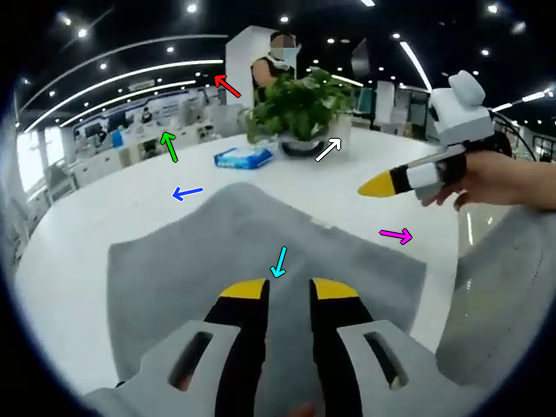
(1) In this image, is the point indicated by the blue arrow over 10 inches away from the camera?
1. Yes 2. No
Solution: 1
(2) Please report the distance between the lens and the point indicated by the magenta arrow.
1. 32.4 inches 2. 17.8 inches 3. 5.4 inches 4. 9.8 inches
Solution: 4
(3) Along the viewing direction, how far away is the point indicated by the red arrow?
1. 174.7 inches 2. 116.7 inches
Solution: 1
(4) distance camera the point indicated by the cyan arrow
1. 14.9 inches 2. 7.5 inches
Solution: 2
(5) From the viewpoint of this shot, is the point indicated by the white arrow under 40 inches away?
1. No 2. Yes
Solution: 2
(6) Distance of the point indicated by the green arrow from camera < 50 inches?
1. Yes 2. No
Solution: 2
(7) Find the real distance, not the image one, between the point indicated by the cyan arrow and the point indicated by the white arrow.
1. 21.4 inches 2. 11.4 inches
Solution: 1
